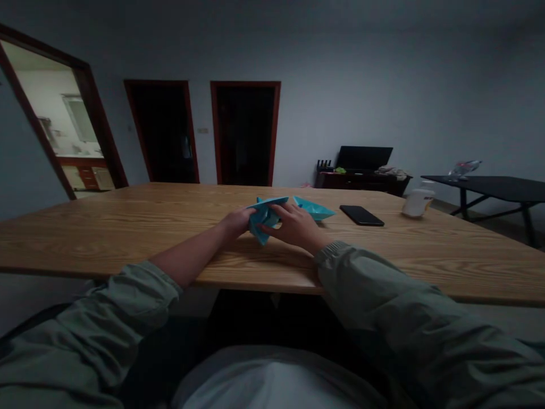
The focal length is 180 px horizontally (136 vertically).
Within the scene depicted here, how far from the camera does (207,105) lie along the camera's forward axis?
2.163 metres

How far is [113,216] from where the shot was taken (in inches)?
19.79

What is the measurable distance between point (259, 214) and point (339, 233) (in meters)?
0.240

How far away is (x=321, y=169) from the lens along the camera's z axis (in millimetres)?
2506

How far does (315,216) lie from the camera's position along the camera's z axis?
1.808ft

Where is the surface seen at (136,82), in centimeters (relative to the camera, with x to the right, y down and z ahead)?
(-152.8, -181.9, 184.1)

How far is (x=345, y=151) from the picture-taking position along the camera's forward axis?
2.404 meters

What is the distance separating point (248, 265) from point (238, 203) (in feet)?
1.224

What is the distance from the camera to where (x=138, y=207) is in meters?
0.579

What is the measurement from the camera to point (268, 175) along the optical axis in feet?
8.877

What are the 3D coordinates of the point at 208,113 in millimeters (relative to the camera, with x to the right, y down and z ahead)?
(-836, -1577, 2237)

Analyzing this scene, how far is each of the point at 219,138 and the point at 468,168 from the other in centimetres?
262.4

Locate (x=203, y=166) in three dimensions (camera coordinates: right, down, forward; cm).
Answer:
(-102.0, -74.9, 254.1)

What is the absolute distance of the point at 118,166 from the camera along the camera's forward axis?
211.1 centimetres

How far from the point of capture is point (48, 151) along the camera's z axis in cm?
138.7

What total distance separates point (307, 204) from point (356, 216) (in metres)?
0.164

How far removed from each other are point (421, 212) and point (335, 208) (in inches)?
10.54
